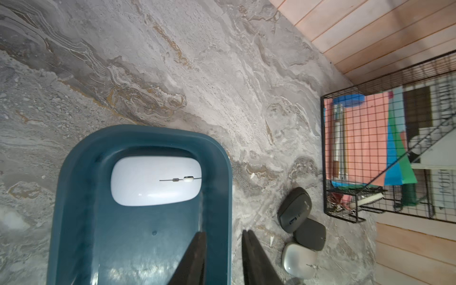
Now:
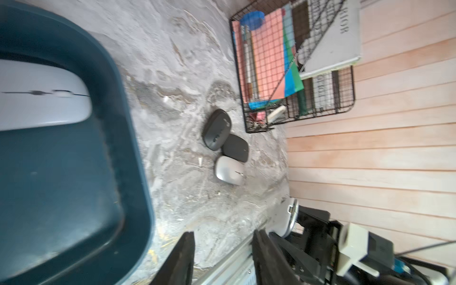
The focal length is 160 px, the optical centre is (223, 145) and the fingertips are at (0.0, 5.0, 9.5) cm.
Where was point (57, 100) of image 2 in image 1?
[184, 184]
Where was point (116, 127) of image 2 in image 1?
[215, 205]
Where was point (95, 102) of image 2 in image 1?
[203, 180]
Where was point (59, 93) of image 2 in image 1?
[186, 179]
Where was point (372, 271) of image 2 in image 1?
out of view
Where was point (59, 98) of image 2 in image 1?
[185, 183]
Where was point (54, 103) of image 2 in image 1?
[182, 186]
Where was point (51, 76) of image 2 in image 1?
[185, 166]
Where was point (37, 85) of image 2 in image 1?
[177, 174]
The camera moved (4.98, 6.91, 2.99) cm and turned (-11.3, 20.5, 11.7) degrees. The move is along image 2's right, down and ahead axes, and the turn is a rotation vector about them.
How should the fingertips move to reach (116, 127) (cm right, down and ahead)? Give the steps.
In image 1: (215, 205)
Lens distortion: small, but non-square pixels can throw off triangulation
Depth by eye ≈ 19.1 cm
Right of the camera = (x - centre x) × depth / focal length = (116 - 223) × 19.1 / 160 = -12.8 cm
Down from the camera = (y - centre y) × depth / focal length = (127 - 145) × 19.1 / 160 = -2.1 cm
Offset = (right, down, depth) - fingertips = (-12.8, -2.1, 19.1) - (0.0, 5.0, 9.5) = (-12.8, -7.1, 9.6) cm
Would the fingertips close on that exact spot? no
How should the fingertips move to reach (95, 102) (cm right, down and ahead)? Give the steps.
In image 1: (203, 180)
Lens distortion: small, but non-square pixels can throw off triangulation
Depth by eye ≈ 19.8 cm
Right of the camera ≈ -15.9 cm
Down from the camera ≈ -5.0 cm
Offset = (right, down, depth) - fingertips = (-15.9, -5.0, 19.8) - (0.0, 5.0, 9.5) = (-15.9, -10.0, 10.3) cm
Would the fingertips close on that exact spot? no
